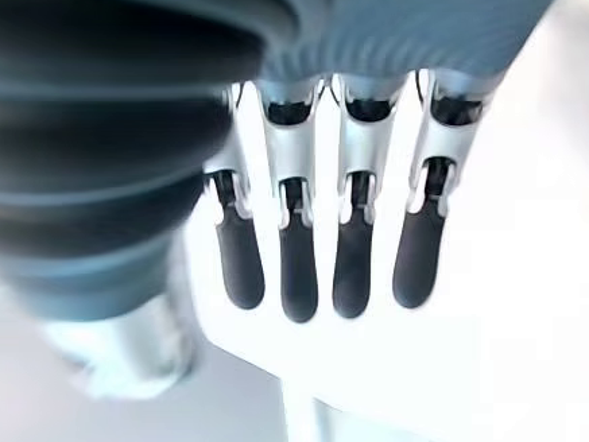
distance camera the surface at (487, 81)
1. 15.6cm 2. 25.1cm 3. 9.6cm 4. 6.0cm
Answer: 3
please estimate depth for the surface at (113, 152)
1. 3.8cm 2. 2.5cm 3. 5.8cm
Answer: 3
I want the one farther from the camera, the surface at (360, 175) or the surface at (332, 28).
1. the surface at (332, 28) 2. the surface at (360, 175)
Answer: 2
